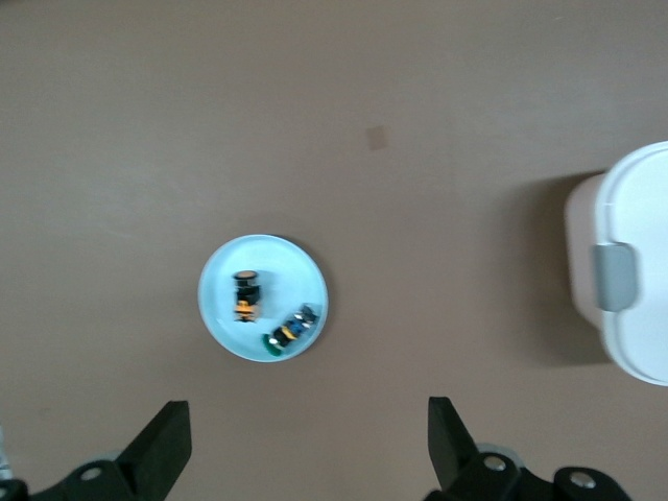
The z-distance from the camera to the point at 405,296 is 569 millimeters.
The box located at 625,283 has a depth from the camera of 386 millimeters.
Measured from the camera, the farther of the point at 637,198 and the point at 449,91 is the point at 449,91.
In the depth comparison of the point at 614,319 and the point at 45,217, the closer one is the point at 614,319.
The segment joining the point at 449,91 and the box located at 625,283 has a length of 312 millimeters.
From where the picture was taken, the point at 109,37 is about 584 millimeters away.
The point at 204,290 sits 591 millimeters from the camera.
